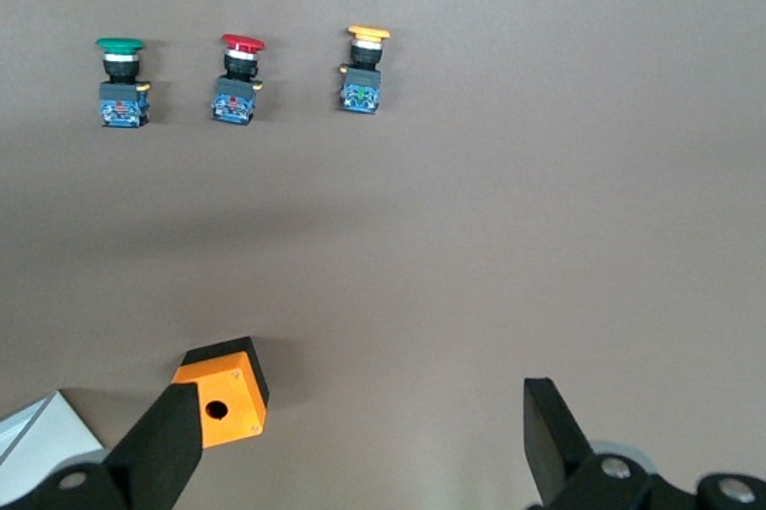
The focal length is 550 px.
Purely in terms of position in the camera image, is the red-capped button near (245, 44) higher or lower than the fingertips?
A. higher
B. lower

A

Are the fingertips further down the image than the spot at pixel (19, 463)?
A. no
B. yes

A

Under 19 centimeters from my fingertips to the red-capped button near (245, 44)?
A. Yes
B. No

B

